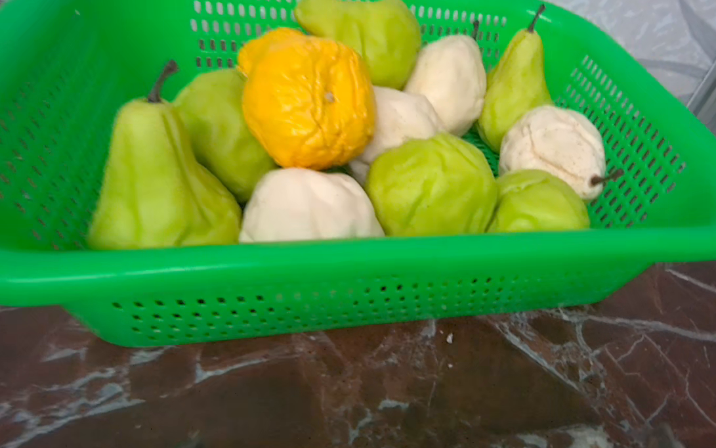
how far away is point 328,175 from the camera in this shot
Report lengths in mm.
217
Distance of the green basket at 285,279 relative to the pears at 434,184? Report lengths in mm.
98
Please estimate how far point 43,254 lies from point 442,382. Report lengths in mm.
175
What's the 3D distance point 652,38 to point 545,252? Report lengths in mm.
386
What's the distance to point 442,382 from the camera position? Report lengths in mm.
231
